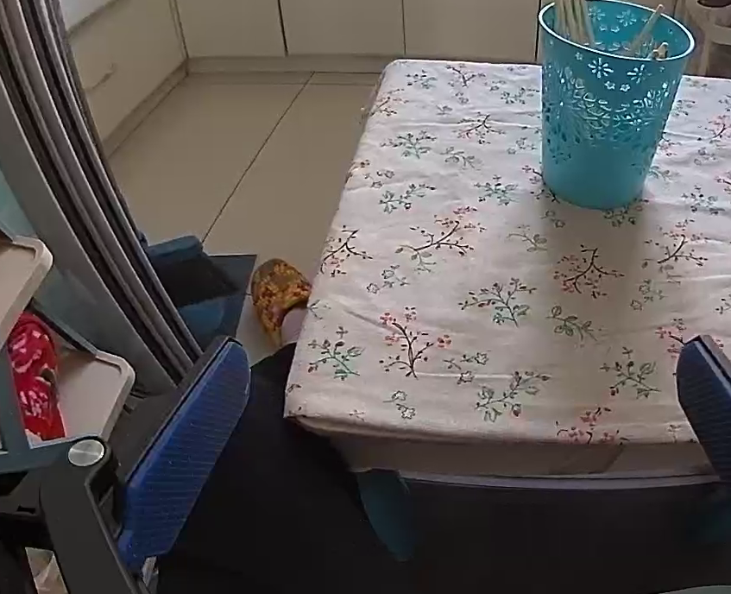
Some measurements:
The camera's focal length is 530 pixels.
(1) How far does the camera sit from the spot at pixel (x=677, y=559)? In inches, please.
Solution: 23.2 inches
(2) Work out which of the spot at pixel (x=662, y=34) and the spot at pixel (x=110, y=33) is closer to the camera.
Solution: The spot at pixel (x=662, y=34)
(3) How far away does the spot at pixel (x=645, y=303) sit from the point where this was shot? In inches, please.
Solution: 14.3 inches
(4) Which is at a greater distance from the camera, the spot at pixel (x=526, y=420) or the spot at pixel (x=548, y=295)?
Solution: The spot at pixel (x=548, y=295)
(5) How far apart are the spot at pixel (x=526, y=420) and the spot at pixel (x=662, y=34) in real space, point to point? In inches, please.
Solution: 13.6 inches
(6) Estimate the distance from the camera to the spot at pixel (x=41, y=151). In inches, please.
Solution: 16.5 inches
